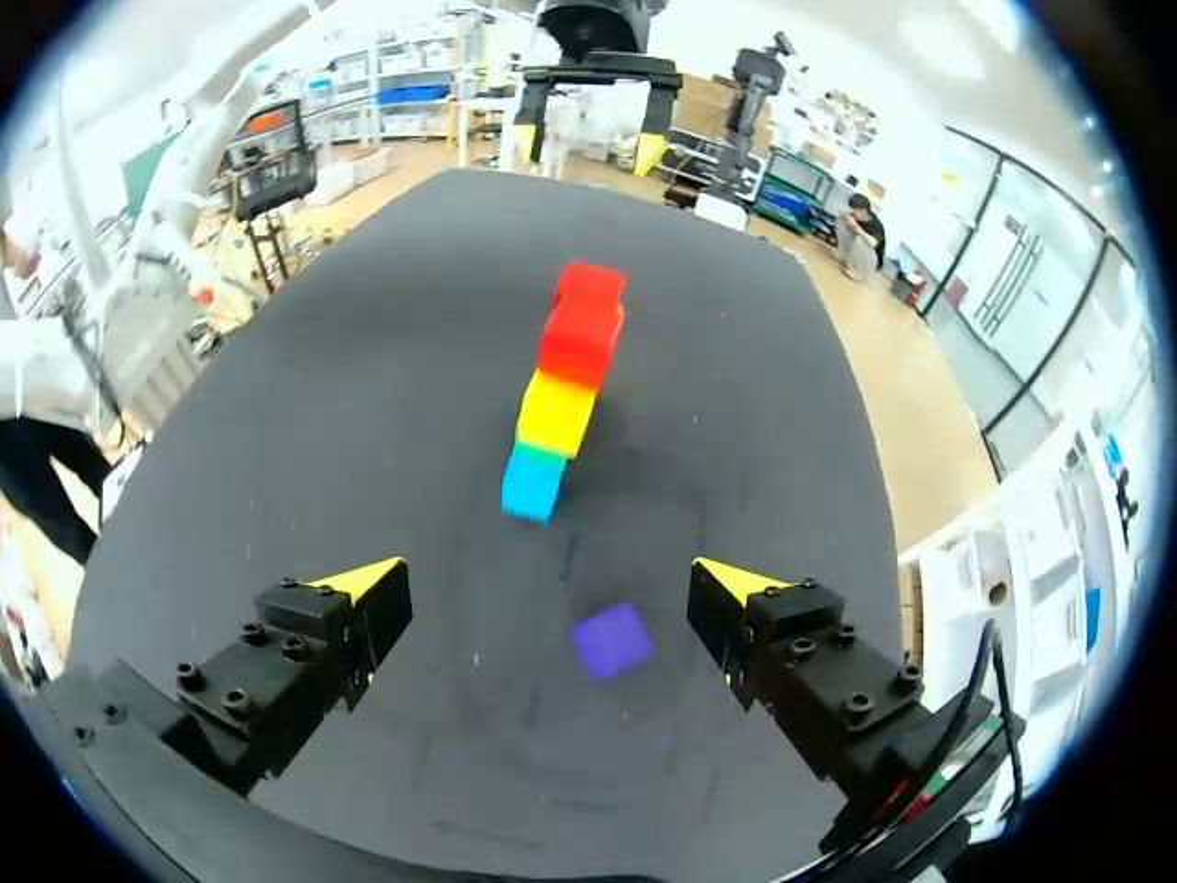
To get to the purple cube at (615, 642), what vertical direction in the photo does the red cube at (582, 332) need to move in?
Down.
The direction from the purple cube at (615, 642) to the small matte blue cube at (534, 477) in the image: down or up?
Up.
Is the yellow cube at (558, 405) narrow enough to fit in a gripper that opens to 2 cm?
No.
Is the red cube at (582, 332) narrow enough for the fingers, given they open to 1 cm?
No.
